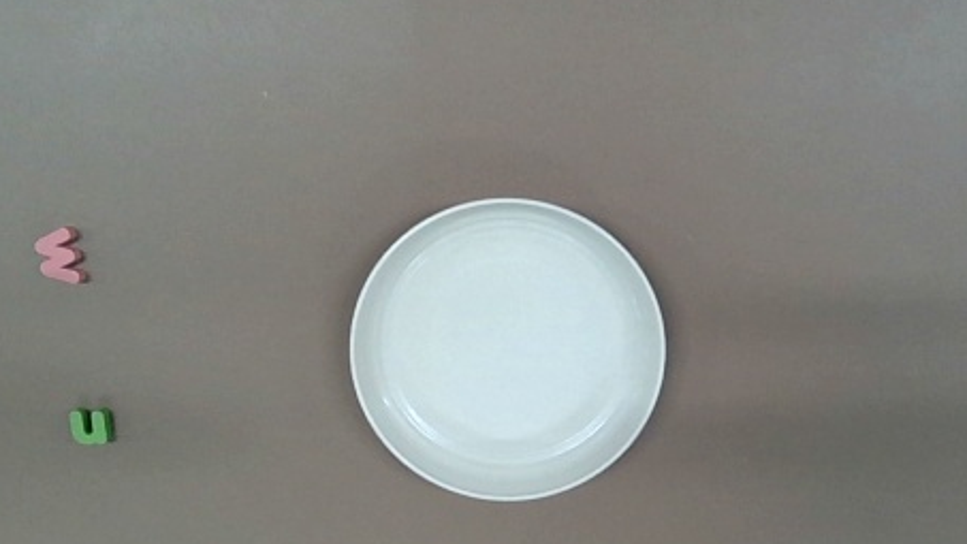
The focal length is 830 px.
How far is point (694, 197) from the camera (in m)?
0.52
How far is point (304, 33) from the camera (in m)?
0.50
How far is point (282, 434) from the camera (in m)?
0.56
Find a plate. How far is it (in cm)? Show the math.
Pixel: (506, 323)
Edge pixels: (351, 349), (664, 349)
Apparent size = 664 − 351 = 313 px
Physical size ≈ 19.8 cm
Distance = focal length × physical size / apparent size = 830 × 19.8 / 313 = 52.5 cm
